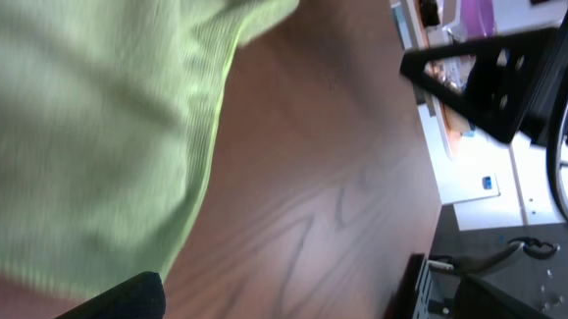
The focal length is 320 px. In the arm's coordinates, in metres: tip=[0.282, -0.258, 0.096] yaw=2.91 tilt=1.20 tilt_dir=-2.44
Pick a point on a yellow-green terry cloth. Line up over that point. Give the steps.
Yellow-green terry cloth: pixel (110, 67)
Spot straight below the gripper: (113, 293)
Gap right in the image ≈ -0.032 m
Gap up in the image ≈ 0.106 m
Image right, in the arm's axes = (cos(yaw), sin(yaw)) = (cos(2.91), sin(2.91)) = (-0.973, 0.230)
Image up, in the arm's axes = (-sin(yaw), cos(yaw)) = (-0.230, -0.973)
Move = gap right · image right + gap up · image up = -0.032 · (-0.973, 0.230) + 0.106 · (-0.230, -0.973) = (0.007, -0.110) m
New position = tip + move = (0.282, -0.258) + (0.007, -0.110) = (0.289, -0.368) m
Distance to move = √(0.007² + (-0.110)²) = 0.110 m
Lined up to begin with (within 0.02 m)? 0.110 ≥ 0.02, so no
